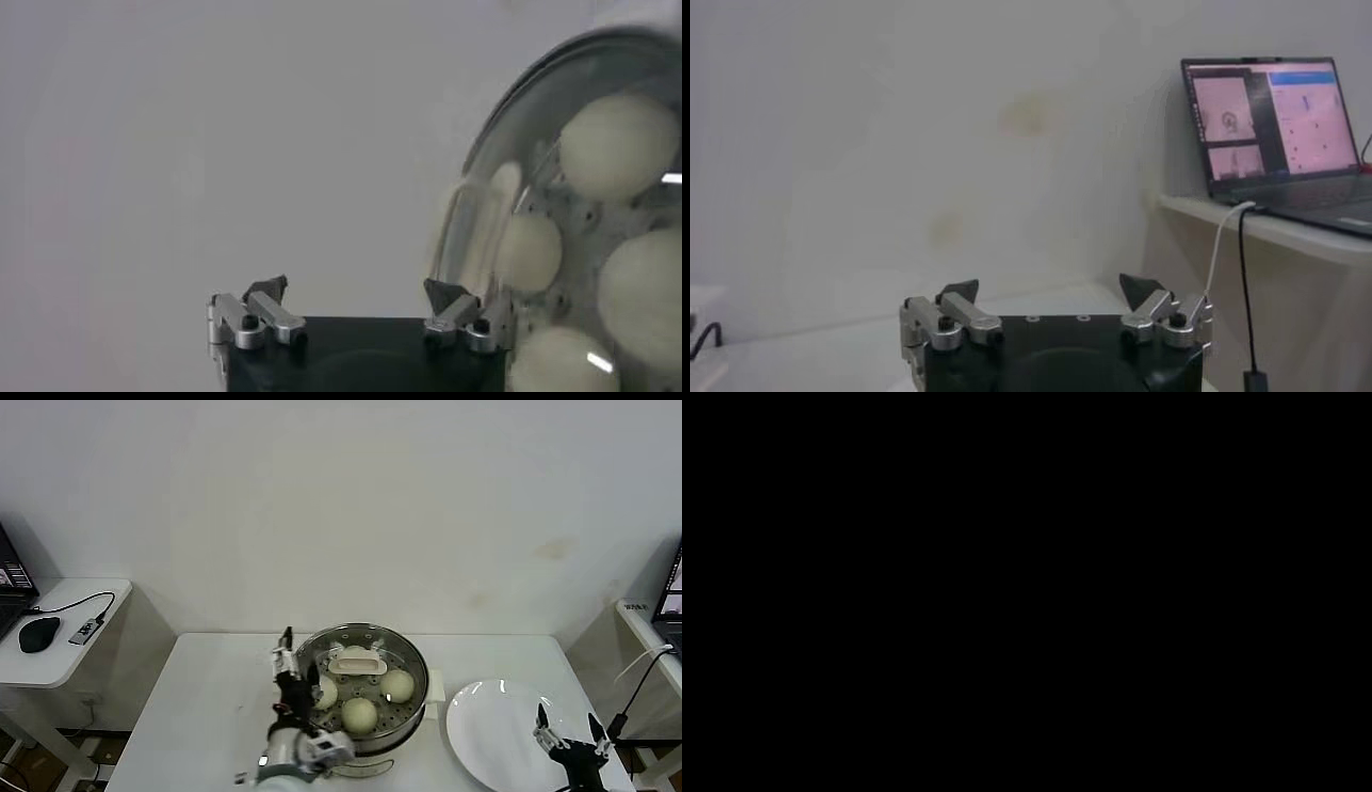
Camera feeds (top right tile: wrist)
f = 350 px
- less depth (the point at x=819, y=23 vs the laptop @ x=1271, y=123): The point at x=819, y=23
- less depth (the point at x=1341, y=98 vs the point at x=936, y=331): The point at x=936, y=331
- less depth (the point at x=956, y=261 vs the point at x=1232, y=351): The point at x=956, y=261
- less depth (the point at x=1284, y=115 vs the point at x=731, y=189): The point at x=731, y=189
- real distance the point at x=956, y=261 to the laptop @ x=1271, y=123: 65.1 centimeters
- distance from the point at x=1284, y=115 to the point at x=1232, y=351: 51.6 centimeters
